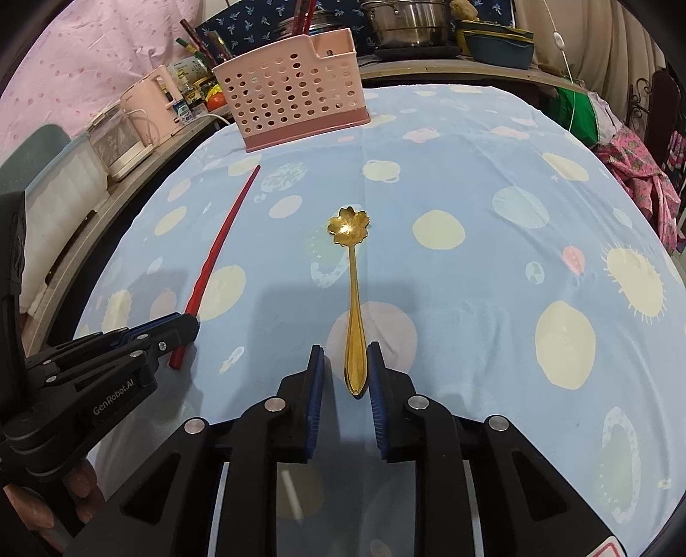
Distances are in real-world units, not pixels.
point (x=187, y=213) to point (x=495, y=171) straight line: 325 mm
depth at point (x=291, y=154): 276 mm
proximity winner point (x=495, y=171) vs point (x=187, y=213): Point (x=495, y=171)
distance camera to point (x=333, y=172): 228 mm
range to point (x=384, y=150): 235 mm
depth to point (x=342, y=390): 117 mm
